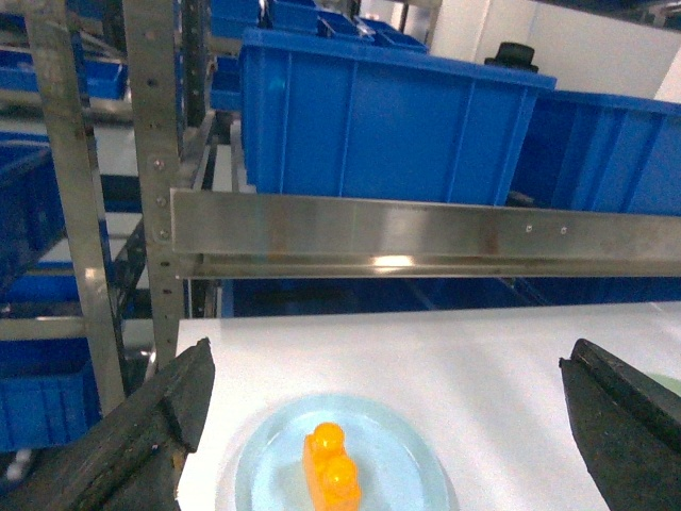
(1) How far must I translate sideways so my jaws align with the blue bin located at (346, 119)?
Solution: Left 0.009 metres.
(2) How far across, left or right, is the glossy orange-yellow plastic brick from the jaws?
Solution: Left 0.023 metres.
(3) What's the remaining forward stroke to the blue bin located at (346, 119)?
Solution: 0.393 metres.
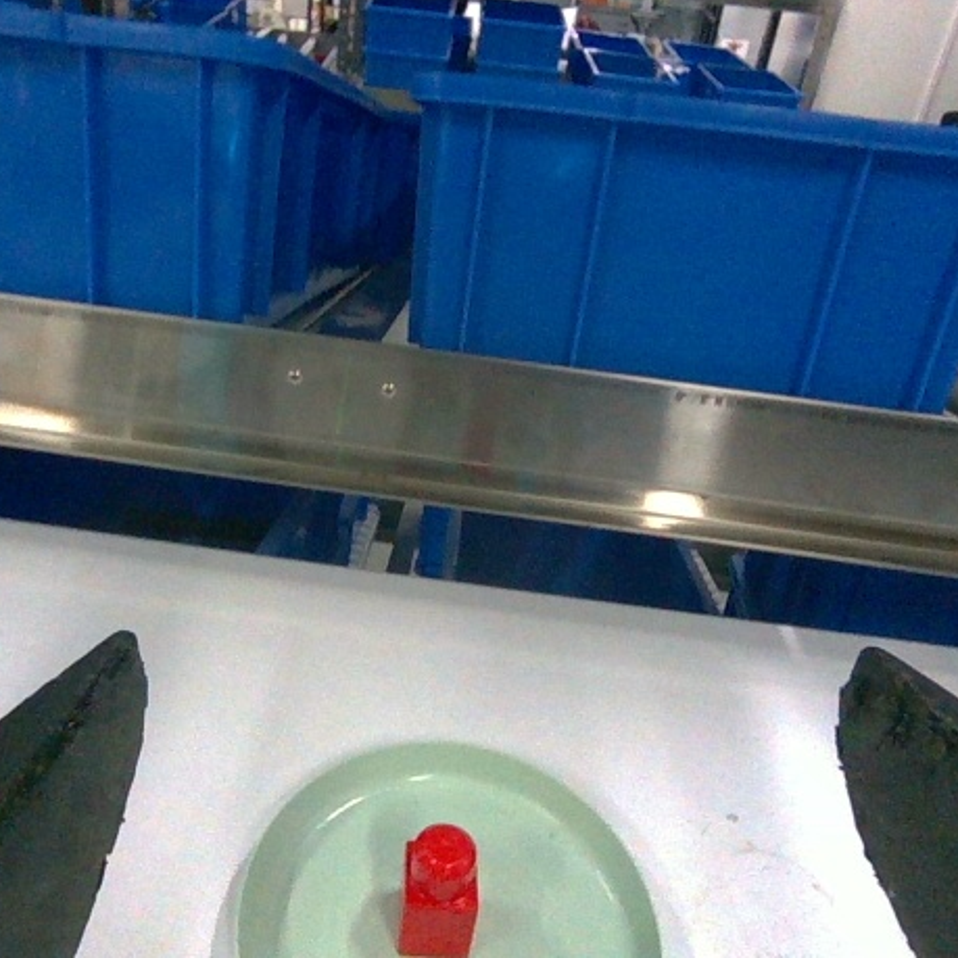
(4) How far must I translate sideways so my jaws align with the pale green round plate?
Solution: Right 0.057 metres.
(5) How far across, left or right, is the red block from the jaws?
Solution: Left 0.003 metres.
(6) What's the remaining forward stroke to the pale green round plate?
Solution: 0.165 metres.
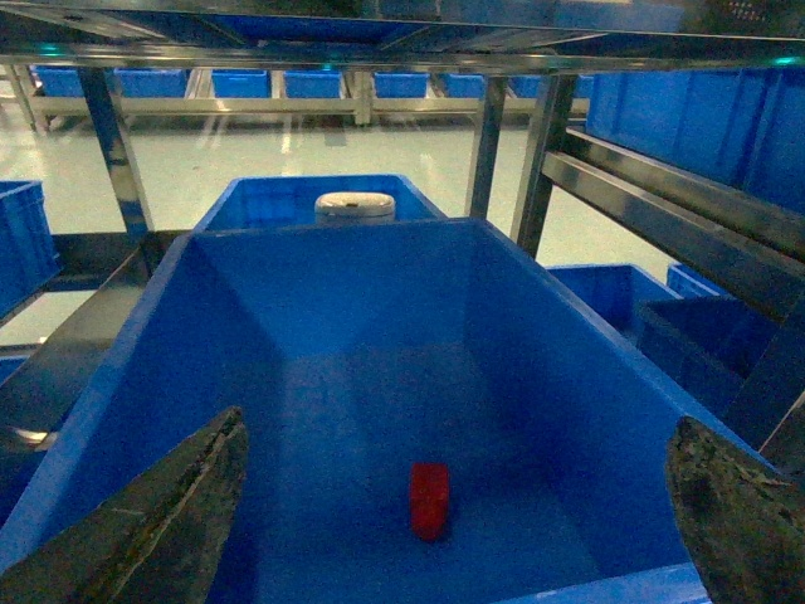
(7) What's the remaining forward stroke to the red block?
Solution: 0.214 metres.
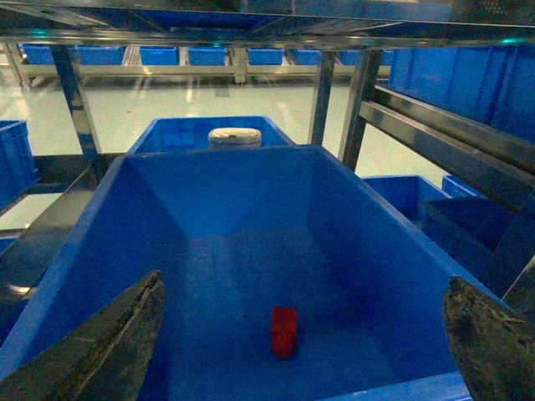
(8) What's the remaining forward stroke to the red block?
Solution: 0.214 metres.
